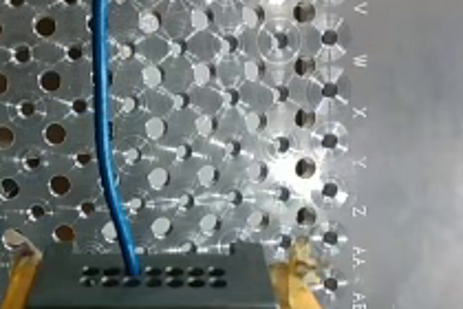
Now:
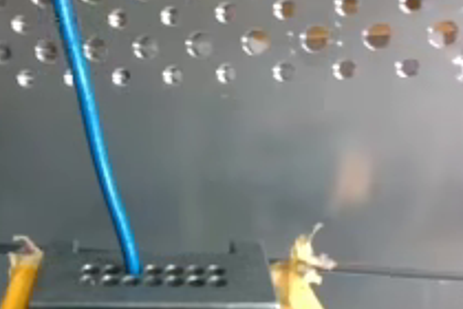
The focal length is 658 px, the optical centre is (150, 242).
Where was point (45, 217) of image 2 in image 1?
out of view
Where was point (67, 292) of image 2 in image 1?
moved
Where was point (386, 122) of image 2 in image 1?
out of view
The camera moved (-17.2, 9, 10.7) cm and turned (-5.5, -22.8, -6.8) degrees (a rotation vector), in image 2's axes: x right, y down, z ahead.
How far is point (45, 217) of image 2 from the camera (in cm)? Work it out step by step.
In image 1: out of view, so can't triangulate
Depth by eye ≈ 27.4 cm
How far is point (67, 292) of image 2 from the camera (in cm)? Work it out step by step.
In image 1: it moved, so can't triangulate
Depth by eye ≈ 11.5 cm
